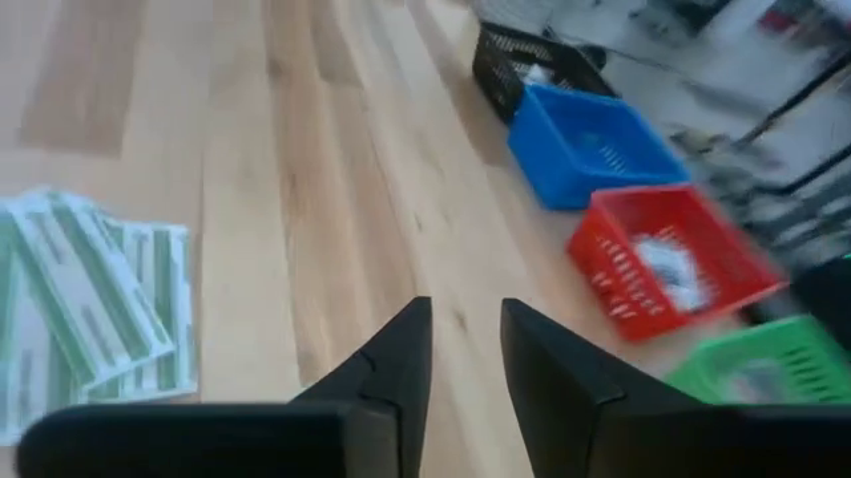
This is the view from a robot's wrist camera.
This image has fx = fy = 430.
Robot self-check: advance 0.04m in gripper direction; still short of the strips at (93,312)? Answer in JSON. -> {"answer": true}
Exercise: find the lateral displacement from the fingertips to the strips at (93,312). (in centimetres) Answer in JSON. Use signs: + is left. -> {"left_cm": 15.9}
